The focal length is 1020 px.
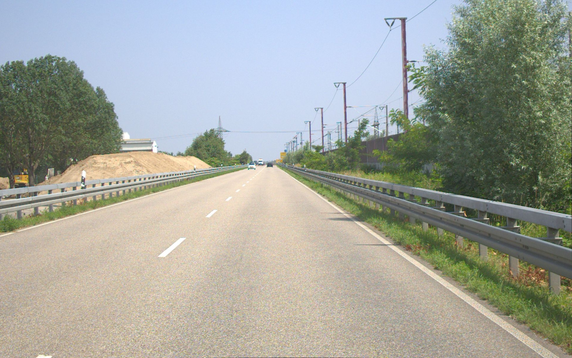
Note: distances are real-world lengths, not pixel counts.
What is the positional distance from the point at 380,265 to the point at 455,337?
5869 mm

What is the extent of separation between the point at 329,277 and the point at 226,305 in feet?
9.23

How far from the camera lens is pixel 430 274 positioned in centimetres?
1359

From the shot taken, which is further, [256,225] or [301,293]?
[256,225]

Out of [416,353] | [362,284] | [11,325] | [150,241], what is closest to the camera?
[416,353]

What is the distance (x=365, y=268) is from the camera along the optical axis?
46.6ft

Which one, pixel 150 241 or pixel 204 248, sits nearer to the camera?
pixel 204 248

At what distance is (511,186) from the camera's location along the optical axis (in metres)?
24.8

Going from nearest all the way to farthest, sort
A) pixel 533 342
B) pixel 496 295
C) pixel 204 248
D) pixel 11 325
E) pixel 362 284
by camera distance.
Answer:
pixel 533 342, pixel 11 325, pixel 496 295, pixel 362 284, pixel 204 248

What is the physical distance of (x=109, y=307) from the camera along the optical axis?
10.5 meters

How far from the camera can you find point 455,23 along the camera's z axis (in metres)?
25.3

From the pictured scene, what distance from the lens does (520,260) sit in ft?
45.2

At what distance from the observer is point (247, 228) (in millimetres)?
22455

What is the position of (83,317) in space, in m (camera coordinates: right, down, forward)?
(-1.92, 1.35, 9.80)

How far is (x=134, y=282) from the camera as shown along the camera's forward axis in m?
12.6

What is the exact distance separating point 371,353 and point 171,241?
1118cm

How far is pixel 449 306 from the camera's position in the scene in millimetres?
10644

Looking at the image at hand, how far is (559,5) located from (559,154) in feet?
11.2

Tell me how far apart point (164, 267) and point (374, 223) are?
10.5m

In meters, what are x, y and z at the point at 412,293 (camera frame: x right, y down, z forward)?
(1.48, 1.34, 11.73)

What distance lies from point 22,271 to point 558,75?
13.5 meters

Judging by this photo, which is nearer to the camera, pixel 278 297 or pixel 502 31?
pixel 278 297

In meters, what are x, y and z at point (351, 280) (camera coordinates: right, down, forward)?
(0.84, 1.32, 12.88)
